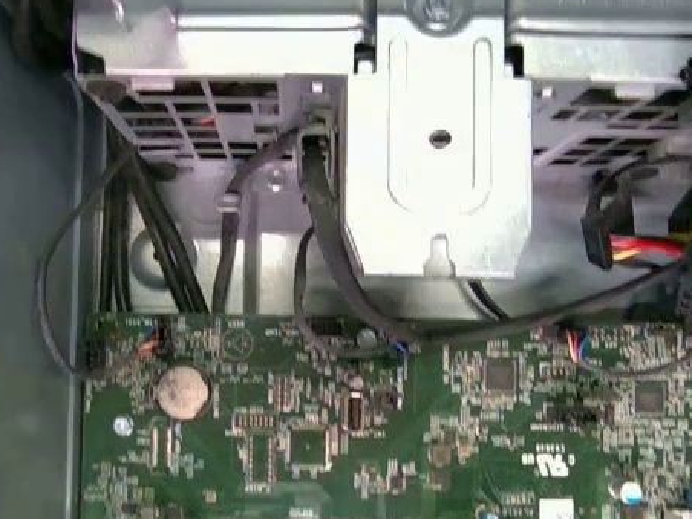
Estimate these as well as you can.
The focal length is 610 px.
If a tool must reach the round coin battery seen at (182, 389) from the side facing the silvery drive bracket seen at (440, 133), is that right or left, from the camera's view?
[a] right
[b] left
[a]
Suppose a fan blew on the green motherboard seen at (473, 409) from the side that faces away from the centre of the picture. Which way would it get pushed, right or left?
[a] left
[b] right
[a]
Would the green motherboard seen at (473, 409) have to move leftward in the picture to reach its centre?
[a] yes
[b] no
[a]
If the camera's far clipping plane were pulled steadily inward, which of the round coin battery seen at (182, 389) or the silvery drive bracket seen at (440, 133) would get clipped first?
[a] the round coin battery
[b] the silvery drive bracket
[a]
Which way should the round coin battery seen at (182, 389) slide to reach the farther side edge of the photo, right or left?
[a] left
[b] right
[b]
If the robot collected items in top-down order as shown in the photo, which of the silvery drive bracket seen at (440, 133) or the round coin battery seen at (182, 389) would be collected earlier?
[a] the round coin battery
[b] the silvery drive bracket
[b]
